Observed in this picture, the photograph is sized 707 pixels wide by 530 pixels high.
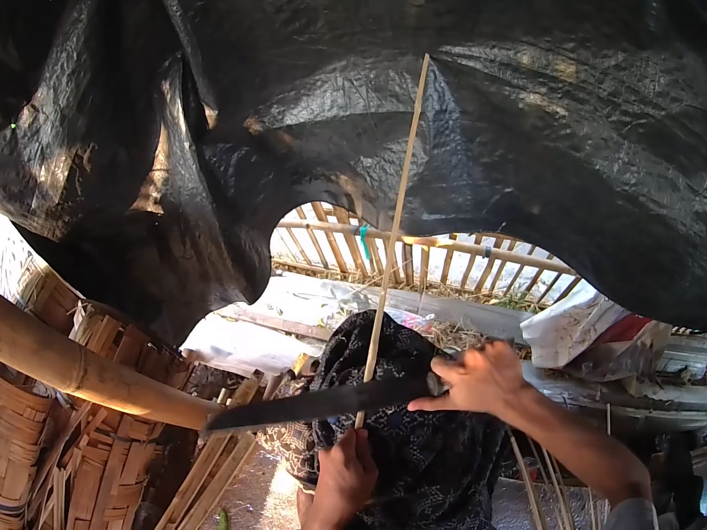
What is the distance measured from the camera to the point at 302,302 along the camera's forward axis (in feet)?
4.99

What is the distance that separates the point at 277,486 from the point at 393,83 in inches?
36.99

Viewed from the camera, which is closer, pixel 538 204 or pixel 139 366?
pixel 139 366

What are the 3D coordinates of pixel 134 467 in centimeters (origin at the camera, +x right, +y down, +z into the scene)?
(-48.2, 45.4, 45.4)

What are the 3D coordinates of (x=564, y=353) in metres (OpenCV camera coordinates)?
(0.807, 0.331, 0.955)

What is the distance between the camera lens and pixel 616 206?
0.51 meters

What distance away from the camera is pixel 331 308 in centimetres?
146.1

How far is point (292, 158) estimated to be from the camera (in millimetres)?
926

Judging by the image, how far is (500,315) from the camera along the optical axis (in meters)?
1.22

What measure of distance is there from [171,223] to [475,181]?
38.71 inches

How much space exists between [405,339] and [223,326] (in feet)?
4.27

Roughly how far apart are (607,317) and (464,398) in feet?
2.68

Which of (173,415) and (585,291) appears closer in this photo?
(173,415)

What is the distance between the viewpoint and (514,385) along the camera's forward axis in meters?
0.30

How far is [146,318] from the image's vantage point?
3.852 feet

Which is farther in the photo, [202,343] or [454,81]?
[202,343]

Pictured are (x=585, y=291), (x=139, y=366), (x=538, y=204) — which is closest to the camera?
(x=139, y=366)

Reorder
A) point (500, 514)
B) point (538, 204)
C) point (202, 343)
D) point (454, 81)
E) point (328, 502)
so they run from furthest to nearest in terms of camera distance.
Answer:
point (202, 343), point (538, 204), point (454, 81), point (500, 514), point (328, 502)

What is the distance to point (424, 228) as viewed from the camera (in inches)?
33.93

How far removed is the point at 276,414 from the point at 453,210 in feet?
2.30

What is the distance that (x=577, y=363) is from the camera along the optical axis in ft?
3.15

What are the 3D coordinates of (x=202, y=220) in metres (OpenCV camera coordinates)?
(-0.452, -0.136, 0.856)

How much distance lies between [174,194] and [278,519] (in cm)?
95.0
